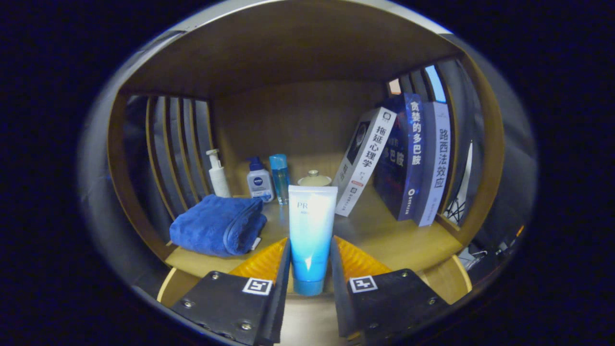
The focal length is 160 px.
lens-to-folded blue towel distance (mm)	208
the surface at (292, 77) z distance from camera (mm)	318
the surface at (247, 178) camera depth (mm)	377
the white pump bottle distance to camera (mm)	341
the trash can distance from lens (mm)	No trash can in view
foreground pick, the cream round lidded jar vs the surface at (230, 228)	surface at (230, 228)
white-to-blue plastic tube pixel	(312, 230)
